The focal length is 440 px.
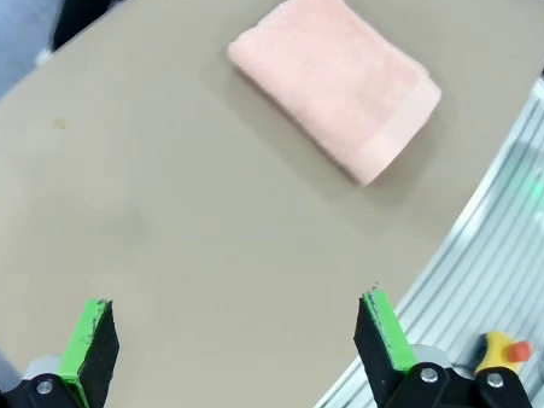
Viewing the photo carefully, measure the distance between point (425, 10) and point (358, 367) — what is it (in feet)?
2.06

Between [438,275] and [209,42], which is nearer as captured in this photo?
[209,42]

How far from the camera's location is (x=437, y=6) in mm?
713

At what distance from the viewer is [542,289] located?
0.79 m

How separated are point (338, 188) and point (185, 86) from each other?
25.4 centimetres

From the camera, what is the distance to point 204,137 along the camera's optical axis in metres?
0.57

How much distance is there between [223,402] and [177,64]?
1.499 feet

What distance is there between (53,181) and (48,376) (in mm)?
486

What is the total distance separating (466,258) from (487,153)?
21.5 cm

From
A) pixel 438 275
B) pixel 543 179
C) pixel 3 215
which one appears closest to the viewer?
pixel 3 215

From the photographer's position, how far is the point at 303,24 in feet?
1.87

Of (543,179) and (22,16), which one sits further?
(22,16)

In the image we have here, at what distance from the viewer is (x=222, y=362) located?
19.77 inches

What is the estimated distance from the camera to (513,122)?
2.226ft

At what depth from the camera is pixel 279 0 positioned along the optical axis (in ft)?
2.13

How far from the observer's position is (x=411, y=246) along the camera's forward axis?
0.58m

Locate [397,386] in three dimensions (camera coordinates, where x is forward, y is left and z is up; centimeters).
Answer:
(10.5, -3.3, -4.8)

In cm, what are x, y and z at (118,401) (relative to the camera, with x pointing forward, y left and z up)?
(46.5, 17.8, -23.8)

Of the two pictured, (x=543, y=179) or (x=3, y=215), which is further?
(x=543, y=179)

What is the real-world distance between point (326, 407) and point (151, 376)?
313mm

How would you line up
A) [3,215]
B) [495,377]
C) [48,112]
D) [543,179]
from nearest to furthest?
[495,377] → [3,215] → [48,112] → [543,179]

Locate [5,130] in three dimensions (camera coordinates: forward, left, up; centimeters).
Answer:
(52.3, 36.9, 9.9)

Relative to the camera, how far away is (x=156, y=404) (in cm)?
47.3
